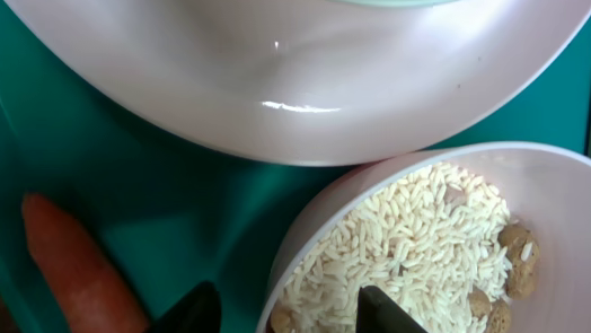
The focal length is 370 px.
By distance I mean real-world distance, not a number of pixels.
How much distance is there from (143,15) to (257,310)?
10.3 centimetres

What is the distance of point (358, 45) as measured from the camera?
11.4cm

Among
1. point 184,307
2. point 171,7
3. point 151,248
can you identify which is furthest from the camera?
point 151,248

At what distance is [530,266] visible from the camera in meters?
0.124

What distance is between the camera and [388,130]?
111mm

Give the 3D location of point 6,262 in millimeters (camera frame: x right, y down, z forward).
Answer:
(-81, 27, 100)

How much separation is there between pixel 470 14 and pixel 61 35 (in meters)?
0.117

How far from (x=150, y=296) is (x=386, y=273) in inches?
3.13

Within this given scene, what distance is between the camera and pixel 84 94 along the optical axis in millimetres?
108

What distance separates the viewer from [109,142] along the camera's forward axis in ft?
0.368

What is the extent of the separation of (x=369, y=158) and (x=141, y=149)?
70mm

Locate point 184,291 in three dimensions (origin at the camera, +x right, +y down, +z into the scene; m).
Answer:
(-0.039, 0.044, 0.126)

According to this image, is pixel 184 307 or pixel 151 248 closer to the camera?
pixel 184 307

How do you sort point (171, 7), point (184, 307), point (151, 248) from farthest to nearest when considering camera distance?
point (151, 248) → point (171, 7) → point (184, 307)

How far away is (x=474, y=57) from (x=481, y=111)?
0.061 ft

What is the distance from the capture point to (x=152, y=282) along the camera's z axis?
124 millimetres

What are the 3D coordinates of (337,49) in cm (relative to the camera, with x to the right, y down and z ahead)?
(1.3, -3.6, 11.3)

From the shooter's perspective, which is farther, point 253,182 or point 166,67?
point 253,182

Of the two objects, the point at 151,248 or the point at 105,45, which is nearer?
the point at 105,45

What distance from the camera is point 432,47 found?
4.59 inches

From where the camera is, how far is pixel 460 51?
0.116 m

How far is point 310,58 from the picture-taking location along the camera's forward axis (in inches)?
4.42

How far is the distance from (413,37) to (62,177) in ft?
0.386
